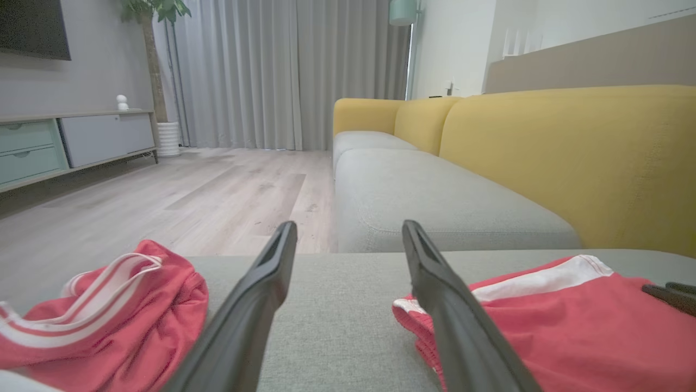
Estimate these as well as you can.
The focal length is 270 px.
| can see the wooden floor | YES |
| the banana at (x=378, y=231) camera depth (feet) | No banana in view |
